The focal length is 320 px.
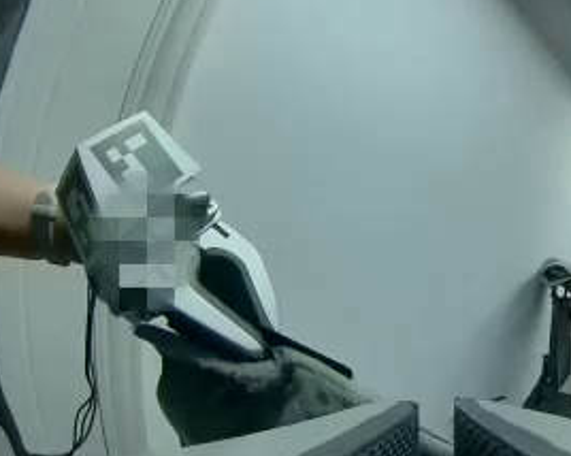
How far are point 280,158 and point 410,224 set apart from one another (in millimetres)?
452

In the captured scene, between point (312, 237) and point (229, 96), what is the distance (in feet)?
1.37

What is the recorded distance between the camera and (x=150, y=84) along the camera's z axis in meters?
0.74

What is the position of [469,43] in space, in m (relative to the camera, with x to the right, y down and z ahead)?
(0.562, -0.648, 0.885)

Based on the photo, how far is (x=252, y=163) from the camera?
84.4 centimetres

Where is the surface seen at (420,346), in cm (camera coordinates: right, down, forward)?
(47.8, 45.3, 109.4)

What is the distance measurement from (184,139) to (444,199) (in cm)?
78.8

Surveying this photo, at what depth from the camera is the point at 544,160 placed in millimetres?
1068

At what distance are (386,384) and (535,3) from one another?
1678mm

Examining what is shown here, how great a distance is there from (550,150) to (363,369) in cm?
123.4

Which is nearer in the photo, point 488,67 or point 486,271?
point 488,67

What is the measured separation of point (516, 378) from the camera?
133.8 cm

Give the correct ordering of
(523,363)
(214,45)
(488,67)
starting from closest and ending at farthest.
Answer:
(214,45) < (488,67) < (523,363)

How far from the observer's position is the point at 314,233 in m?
0.91

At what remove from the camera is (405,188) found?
94.8 centimetres

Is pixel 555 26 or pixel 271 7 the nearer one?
pixel 271 7

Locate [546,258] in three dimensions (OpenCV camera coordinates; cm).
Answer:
(122.8, 15.0, 119.7)

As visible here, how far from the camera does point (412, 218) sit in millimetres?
975

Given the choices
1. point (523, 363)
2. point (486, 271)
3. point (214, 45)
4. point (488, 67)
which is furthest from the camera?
point (523, 363)

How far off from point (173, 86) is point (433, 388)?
1.36 m

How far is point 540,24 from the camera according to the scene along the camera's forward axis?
0.92m

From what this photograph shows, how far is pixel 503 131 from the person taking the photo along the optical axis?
0.99 m

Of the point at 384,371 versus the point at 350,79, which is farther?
the point at 384,371
